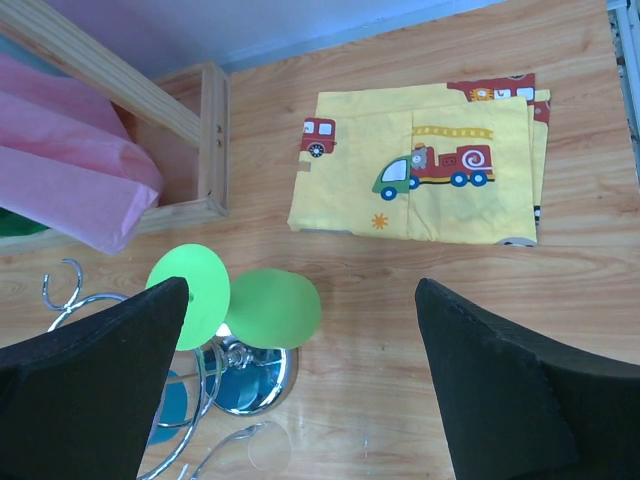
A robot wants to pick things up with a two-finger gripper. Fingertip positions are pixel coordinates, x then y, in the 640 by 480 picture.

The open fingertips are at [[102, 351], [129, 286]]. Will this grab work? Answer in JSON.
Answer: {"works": false, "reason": "slips"}

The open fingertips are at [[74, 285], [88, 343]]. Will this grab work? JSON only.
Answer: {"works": true}

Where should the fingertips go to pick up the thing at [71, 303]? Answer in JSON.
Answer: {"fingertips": [[88, 281], [101, 325]]}

